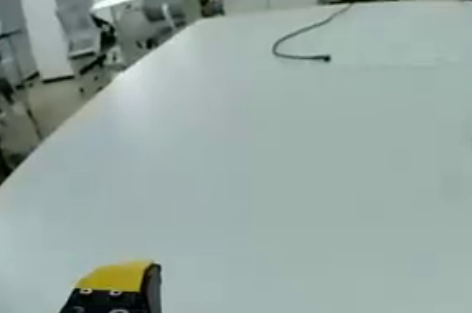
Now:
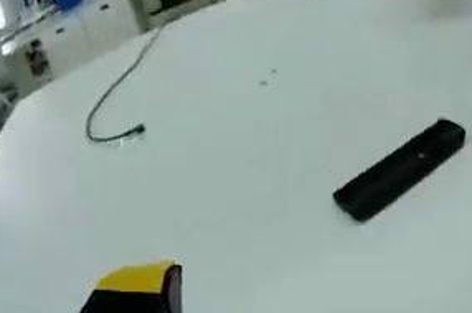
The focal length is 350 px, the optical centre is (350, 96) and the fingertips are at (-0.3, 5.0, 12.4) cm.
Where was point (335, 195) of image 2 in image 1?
out of view
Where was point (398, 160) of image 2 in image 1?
out of view
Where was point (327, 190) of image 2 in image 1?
[470, 128]
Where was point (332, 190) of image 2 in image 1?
out of view
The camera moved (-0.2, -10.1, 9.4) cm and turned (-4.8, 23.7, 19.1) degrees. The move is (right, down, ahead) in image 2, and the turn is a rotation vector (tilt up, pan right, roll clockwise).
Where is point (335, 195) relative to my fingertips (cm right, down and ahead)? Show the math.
Same point in image 1: out of view, so can't triangulate
Depth ≈ 30.4 cm
Right of the camera ≈ -1.3 cm
Down from the camera ≈ 8.9 cm
Offset = (right, down, depth) − fingertips = (-1.3, 8.9, 30.4) − (-0.3, 5.0, 12.4) = (-1.0, 3.9, 18.0) cm
If I closed now, would that point be between the fingertips? no
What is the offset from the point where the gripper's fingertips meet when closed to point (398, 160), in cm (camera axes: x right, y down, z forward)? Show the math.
Same point in image 1: out of view, so can't triangulate
Depth ≈ 32.8 cm
Right of the camera ≈ 4.6 cm
Down from the camera ≈ 6.2 cm
Offset = (right, down, depth) − fingertips = (4.6, 6.2, 32.8) − (-0.3, 5.0, 12.4) = (4.9, 1.2, 20.4) cm
If I closed now, would that point be between the fingertips? no
